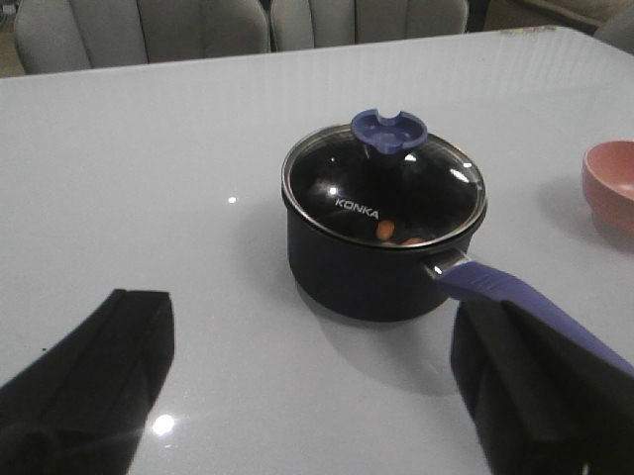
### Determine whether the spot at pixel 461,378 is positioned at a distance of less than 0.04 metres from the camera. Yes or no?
No

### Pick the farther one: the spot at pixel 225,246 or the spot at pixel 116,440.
spot at pixel 225,246

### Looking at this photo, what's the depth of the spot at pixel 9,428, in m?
0.067

